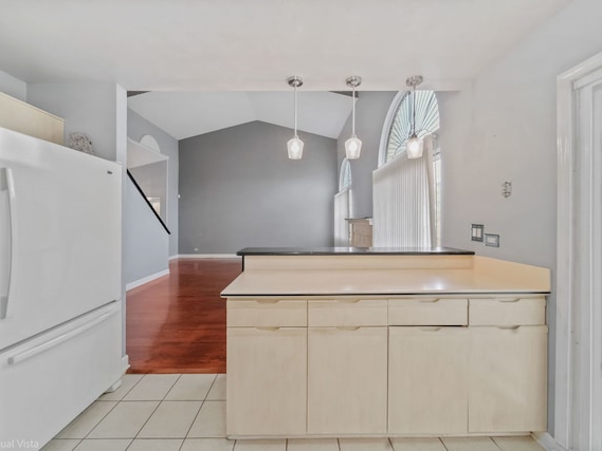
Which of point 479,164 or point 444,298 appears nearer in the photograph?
point 444,298

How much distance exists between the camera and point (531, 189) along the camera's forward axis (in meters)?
1.62

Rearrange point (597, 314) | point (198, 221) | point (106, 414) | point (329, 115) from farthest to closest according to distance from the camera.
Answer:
point (198, 221)
point (329, 115)
point (106, 414)
point (597, 314)

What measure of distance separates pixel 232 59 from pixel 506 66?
69.2 inches

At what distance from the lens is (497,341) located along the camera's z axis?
1.54 m

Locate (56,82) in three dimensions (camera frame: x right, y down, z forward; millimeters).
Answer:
(-1879, -1098, 2238)

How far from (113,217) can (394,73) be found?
2225mm

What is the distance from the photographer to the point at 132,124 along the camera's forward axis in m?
6.22

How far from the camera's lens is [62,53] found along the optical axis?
73.3 inches

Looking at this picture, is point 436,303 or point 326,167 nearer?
point 436,303

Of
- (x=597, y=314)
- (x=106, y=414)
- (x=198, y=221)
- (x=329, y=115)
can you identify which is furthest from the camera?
(x=198, y=221)

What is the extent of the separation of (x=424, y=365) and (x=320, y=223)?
24.3 ft

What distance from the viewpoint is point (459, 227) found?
2329 mm

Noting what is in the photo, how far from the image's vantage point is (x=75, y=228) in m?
1.63

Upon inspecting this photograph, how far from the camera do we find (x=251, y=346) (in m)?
1.50

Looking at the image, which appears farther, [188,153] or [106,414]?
[188,153]

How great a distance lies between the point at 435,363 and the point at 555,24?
1850mm

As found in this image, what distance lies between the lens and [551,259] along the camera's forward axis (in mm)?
1502

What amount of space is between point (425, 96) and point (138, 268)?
17.0 feet

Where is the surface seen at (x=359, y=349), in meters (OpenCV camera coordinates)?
(0.31, 0.65, 1.53)

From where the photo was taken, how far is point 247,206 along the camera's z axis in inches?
348

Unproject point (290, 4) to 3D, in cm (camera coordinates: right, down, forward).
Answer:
(-5, -110, 144)

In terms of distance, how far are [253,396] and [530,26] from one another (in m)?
2.49
